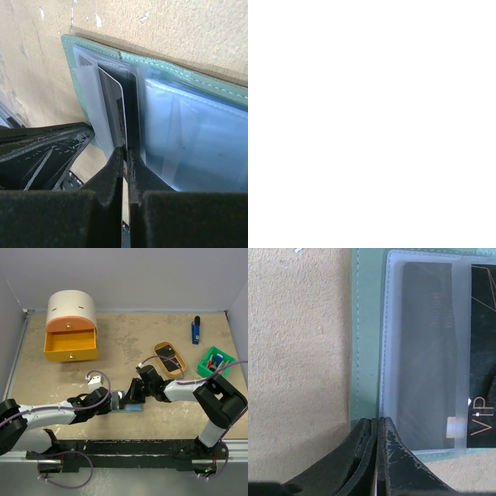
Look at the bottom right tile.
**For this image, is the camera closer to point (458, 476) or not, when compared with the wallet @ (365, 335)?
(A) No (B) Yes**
(A) No

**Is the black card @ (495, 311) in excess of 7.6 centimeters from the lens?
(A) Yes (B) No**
(A) Yes

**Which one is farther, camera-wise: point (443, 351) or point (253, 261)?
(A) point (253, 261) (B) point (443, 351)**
(B) point (443, 351)

